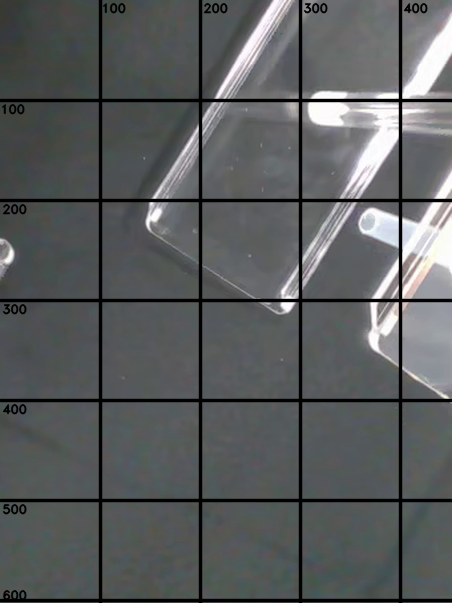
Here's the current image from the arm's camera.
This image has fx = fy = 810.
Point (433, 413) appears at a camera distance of 499 mm.
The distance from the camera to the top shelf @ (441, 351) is 243 mm.
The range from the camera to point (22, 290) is 380 mm.
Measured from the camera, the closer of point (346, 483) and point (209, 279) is point (209, 279).
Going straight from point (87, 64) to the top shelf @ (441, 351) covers 214 mm.
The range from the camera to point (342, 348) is 461 mm.
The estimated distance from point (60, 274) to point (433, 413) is 248 mm.
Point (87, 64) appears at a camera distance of 365 mm.
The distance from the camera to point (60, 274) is 386 mm.
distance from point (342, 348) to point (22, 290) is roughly 184 mm
